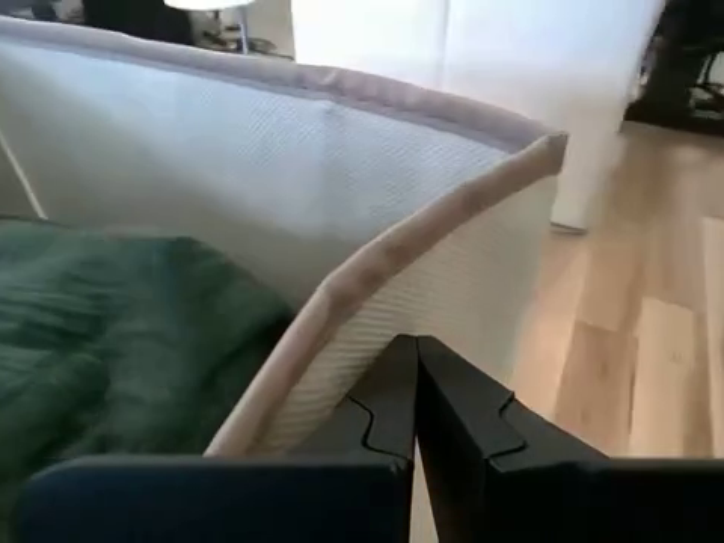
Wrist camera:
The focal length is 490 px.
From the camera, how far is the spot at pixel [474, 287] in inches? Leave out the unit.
4.7
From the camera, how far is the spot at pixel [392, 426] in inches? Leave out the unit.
2.5
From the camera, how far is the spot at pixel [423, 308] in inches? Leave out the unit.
4.1
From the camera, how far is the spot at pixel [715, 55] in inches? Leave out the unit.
21.1
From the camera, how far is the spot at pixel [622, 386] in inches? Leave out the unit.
11.3
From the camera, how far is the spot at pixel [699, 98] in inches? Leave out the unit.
20.8
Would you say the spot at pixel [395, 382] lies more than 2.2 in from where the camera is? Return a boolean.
True
